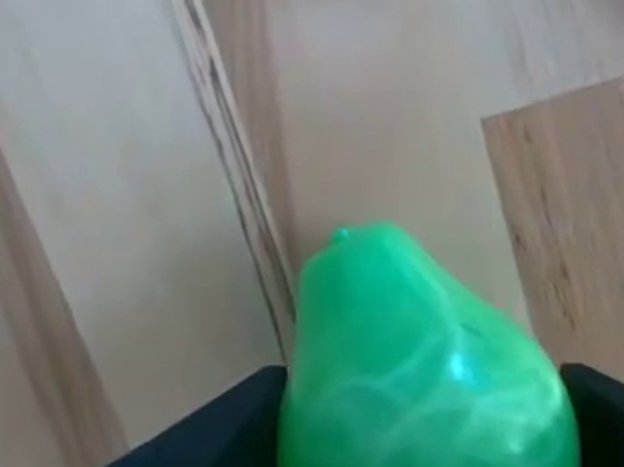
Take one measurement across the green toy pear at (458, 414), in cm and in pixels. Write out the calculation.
Physical span ~ 4.3 cm
Endpoints: (281, 414), (573, 414)
Span in the image = 573 - 281 = 292 px
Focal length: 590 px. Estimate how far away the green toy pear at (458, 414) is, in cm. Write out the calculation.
Depth = focal length * physical span / span in the image = 590 * 4.3 / 292 = 8.7 cm
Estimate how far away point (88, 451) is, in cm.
12.3
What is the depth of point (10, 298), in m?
0.116
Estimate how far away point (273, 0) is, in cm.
10.8
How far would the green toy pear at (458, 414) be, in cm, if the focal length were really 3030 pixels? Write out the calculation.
Depth = focal length * physical span / span in the image = 3030 * 4.3 / 292 = 44.6 cm
